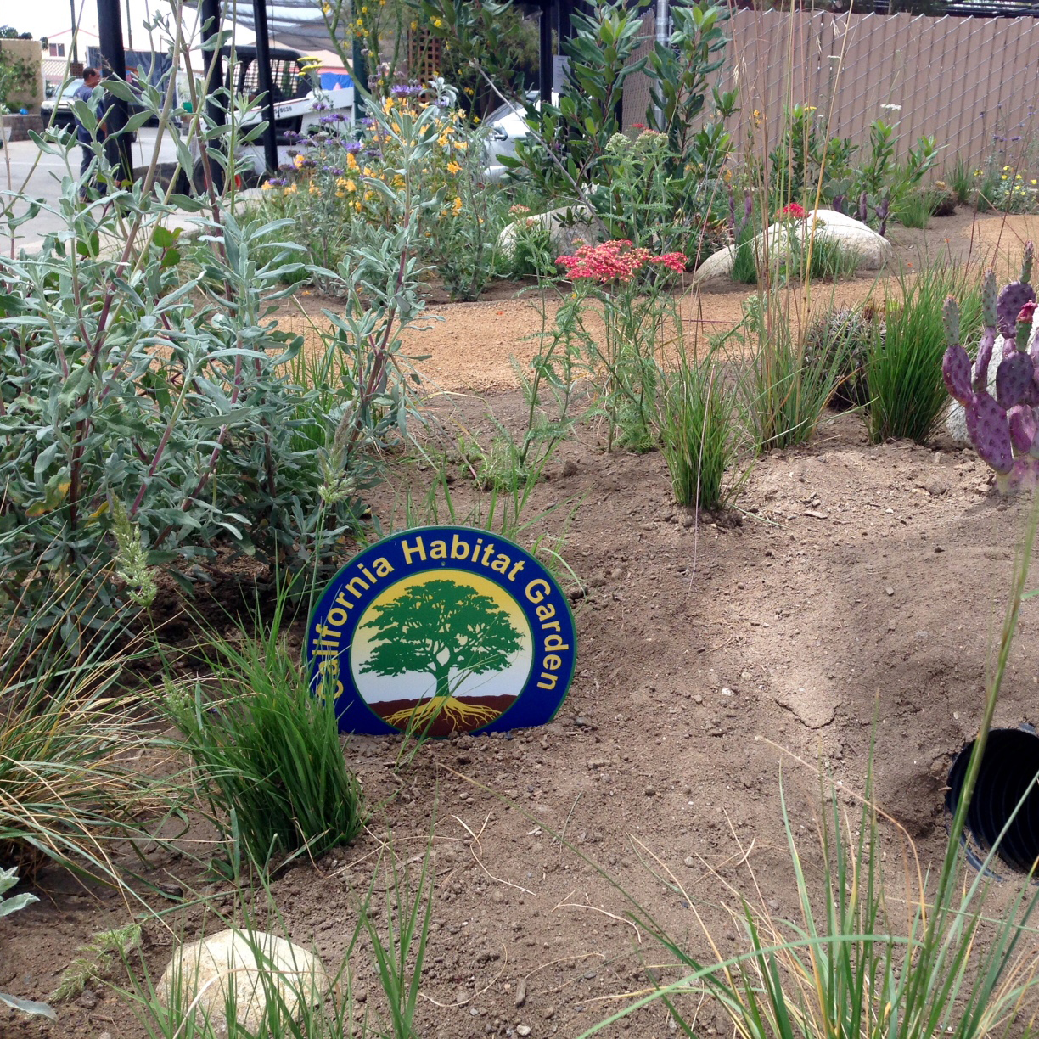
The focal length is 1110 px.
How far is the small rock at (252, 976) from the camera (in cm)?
155.9
